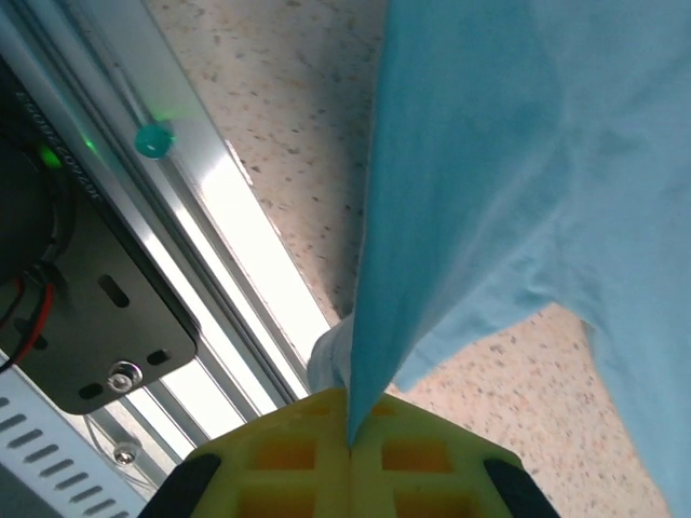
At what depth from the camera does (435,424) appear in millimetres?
74

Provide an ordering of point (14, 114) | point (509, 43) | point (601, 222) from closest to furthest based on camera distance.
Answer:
1. point (14, 114)
2. point (509, 43)
3. point (601, 222)

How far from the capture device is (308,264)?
0.190 m

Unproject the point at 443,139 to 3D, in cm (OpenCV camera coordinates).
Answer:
(3.9, -4.8, 16.8)

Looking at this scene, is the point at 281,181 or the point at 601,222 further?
the point at 601,222

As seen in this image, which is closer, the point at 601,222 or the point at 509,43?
the point at 509,43

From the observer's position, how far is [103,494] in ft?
0.703

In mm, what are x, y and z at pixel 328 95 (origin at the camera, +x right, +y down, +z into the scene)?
(-7, -65, 166)

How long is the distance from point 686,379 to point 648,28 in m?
0.193

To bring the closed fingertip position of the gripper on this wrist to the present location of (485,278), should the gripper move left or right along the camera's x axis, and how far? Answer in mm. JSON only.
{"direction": "right", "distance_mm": 63}

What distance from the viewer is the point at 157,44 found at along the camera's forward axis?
156 mm

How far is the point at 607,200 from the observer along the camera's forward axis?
0.198 metres

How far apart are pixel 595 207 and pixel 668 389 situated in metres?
0.130

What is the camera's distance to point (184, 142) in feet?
0.563

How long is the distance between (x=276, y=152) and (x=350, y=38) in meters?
0.052

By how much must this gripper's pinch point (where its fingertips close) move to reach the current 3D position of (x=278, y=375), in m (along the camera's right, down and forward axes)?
(-0.035, 0.025, 0.119)

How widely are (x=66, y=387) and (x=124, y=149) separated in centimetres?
11.0

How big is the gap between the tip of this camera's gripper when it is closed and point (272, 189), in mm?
109

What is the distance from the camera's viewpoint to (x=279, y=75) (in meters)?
0.162

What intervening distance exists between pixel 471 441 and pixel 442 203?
0.376 feet

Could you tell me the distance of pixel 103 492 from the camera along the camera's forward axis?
0.702ft

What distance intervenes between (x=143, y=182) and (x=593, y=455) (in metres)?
0.297

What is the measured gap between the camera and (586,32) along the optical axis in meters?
0.171

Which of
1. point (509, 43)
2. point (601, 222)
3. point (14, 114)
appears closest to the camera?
point (14, 114)

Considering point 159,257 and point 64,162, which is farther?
point 159,257

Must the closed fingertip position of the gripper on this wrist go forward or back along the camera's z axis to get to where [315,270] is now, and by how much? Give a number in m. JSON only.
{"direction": "forward", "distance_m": 0.098}

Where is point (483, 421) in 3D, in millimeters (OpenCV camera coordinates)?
(78, 92, 237)
